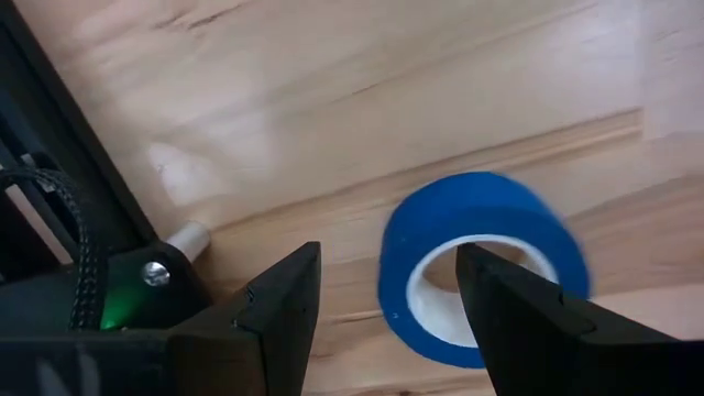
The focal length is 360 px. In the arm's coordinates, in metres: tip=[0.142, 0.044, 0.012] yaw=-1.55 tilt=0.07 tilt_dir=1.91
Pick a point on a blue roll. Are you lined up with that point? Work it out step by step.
Blue roll: at (474, 206)
Going straight down, the gripper lands at: (387, 263)
Error right in the image ≈ 0.024 m
Error up in the image ≈ 0.020 m
Image right, in the arm's axes = (cos(yaw), sin(yaw)) = (cos(-1.55), sin(-1.55)) = (0.021, -1.000)
Image up, in the arm's axes = (-sin(yaw), cos(yaw)) = (1.000, 0.021)
Move = error right × image right + error up × image up = 0.024 × (0.021, -1.000) + 0.020 × (1.000, 0.021) = (0.021, -0.024) m
Goal = tip + move = (0.142, 0.044) + (0.021, -0.024) = (0.163, 0.020) m
Distance to move = √(0.021² + (-0.024)²) = 0.032 m
Lined up (within 0.02 m)? 0.032 ≥ 0.02, so no
